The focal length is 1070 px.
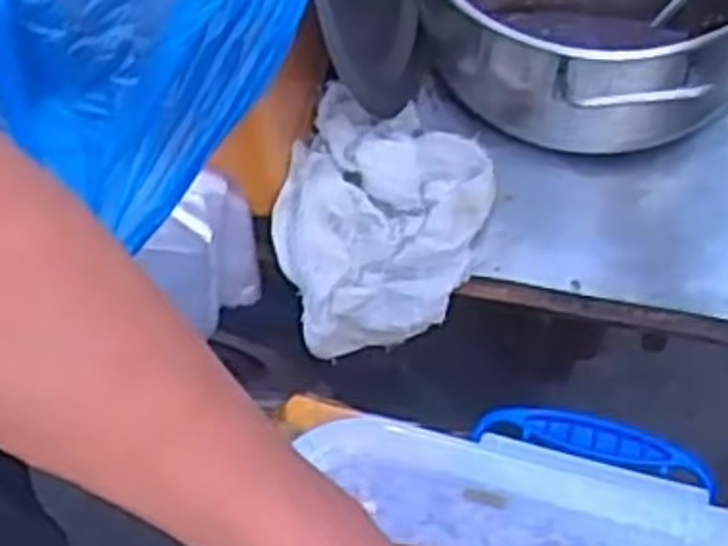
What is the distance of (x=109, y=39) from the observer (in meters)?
0.587

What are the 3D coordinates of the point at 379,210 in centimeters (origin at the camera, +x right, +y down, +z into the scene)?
(1.2, -4.7, 80.9)

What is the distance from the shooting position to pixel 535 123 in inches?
33.80

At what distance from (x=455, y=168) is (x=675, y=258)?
19.0 cm

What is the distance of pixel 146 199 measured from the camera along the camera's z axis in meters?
0.628

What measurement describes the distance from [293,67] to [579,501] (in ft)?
1.305

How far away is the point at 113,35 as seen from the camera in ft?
1.918

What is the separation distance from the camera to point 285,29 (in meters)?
0.627

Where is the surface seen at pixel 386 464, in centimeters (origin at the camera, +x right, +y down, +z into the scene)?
(1.3, 11.0, 62.6)

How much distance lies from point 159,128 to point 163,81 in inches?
1.18

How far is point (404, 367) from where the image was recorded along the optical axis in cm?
105.5

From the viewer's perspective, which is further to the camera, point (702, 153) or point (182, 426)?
point (702, 153)

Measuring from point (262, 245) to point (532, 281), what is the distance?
0.712 ft

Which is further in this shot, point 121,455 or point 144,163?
point 144,163

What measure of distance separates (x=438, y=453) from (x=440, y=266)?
0.721 ft

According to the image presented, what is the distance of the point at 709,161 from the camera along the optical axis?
0.873m

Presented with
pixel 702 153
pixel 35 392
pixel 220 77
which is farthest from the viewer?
pixel 702 153

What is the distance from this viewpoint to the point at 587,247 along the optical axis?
2.834ft

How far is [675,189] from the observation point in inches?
34.42

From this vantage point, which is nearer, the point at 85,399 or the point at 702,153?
the point at 85,399

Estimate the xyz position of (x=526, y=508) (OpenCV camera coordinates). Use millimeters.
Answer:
(92, 133, 616)

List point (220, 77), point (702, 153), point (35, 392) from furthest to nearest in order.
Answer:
1. point (702, 153)
2. point (220, 77)
3. point (35, 392)

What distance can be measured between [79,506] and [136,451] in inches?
39.19
